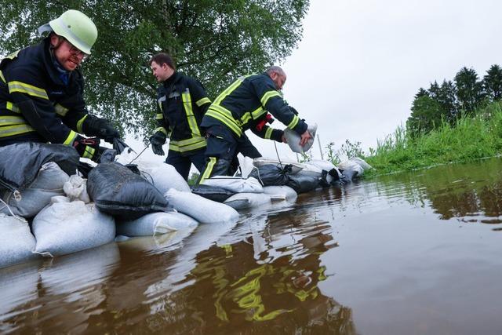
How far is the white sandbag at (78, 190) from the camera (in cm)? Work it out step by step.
Endpoints: (76, 174), (76, 200)
True span ≈ 17.6 cm
Span in the image = 200 − 174 = 26 px
Focal length ≈ 370 px
Depth = focal length × true span / span in the image = 370 × 17.6 / 26 = 250.5 cm
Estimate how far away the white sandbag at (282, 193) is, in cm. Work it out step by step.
Endpoints: (265, 193), (296, 192)
True span ≈ 33.9 cm
Span in the image = √((296 − 265)² + (193 − 192)²) = 31 px
Depth = focal length × true span / span in the image = 370 × 33.9 / 31 = 404.6 cm
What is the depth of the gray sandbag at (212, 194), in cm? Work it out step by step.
Endpoints: (191, 186), (230, 197)
True span ≈ 35.6 cm
Span in the image = √((230 − 191)² + (197 − 186)²) = 41 px
Depth = focal length × true span / span in the image = 370 × 35.6 / 41 = 321.3 cm
